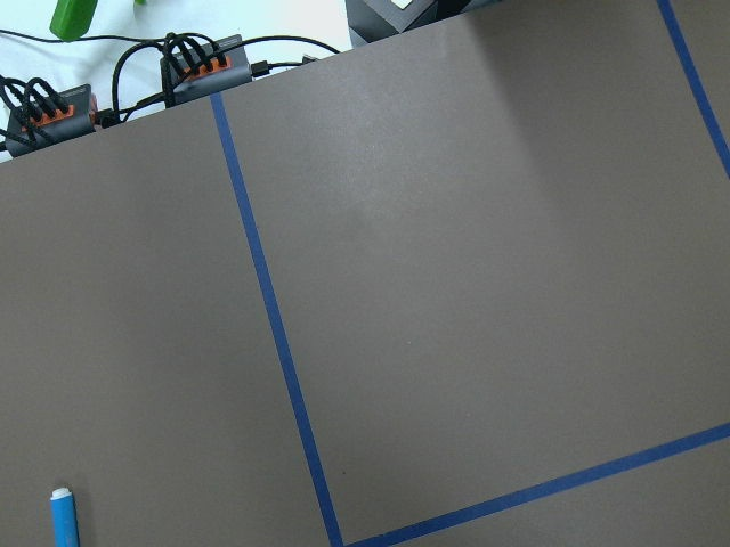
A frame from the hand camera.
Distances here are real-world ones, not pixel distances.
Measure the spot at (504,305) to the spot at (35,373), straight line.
approx. 15.6in
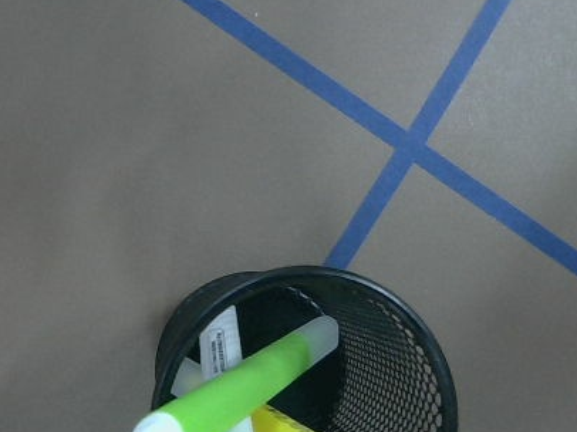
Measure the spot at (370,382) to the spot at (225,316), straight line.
approx. 2.6in
